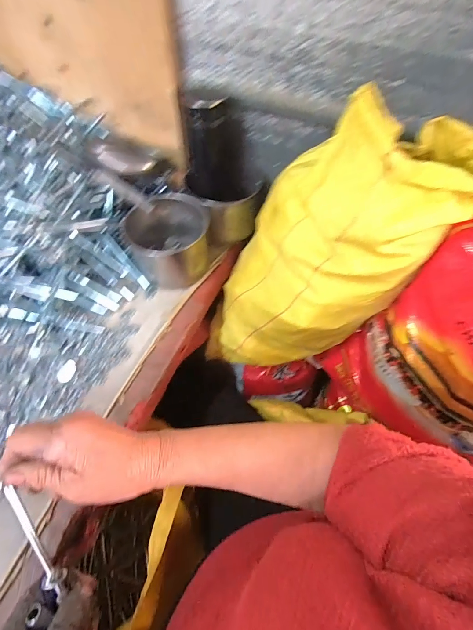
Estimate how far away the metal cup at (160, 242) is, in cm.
55.0
